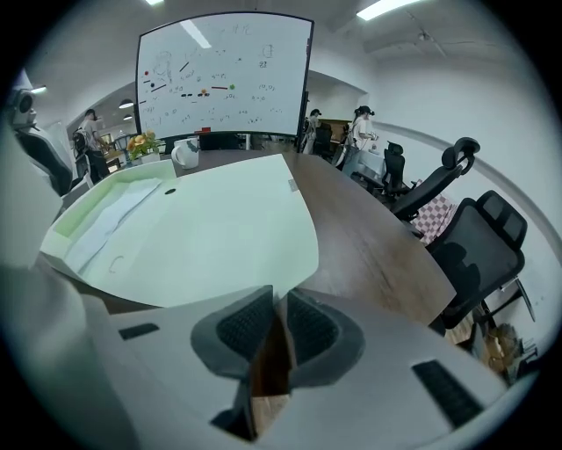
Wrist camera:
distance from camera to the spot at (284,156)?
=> Depth: 59.4 centimetres.
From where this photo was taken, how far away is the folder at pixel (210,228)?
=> Estimated at 16.0 centimetres.
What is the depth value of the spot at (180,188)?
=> I'd say 23.9 centimetres.
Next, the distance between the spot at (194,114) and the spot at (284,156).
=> Around 70.3 centimetres.
